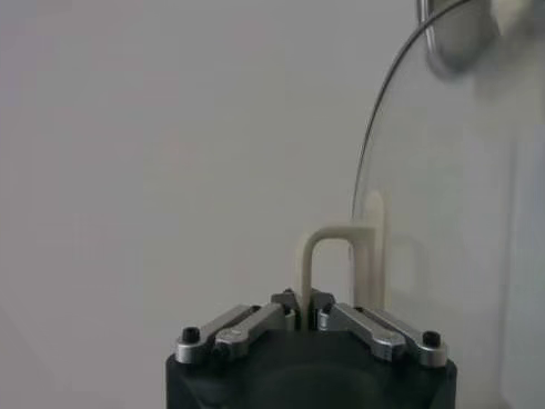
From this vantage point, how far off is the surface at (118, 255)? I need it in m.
0.643m
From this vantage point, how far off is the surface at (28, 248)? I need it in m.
0.662m
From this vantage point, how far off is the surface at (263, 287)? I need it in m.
0.616m
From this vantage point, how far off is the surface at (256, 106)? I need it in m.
0.615m
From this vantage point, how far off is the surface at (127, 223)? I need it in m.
0.642m
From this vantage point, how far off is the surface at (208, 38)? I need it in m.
0.615m
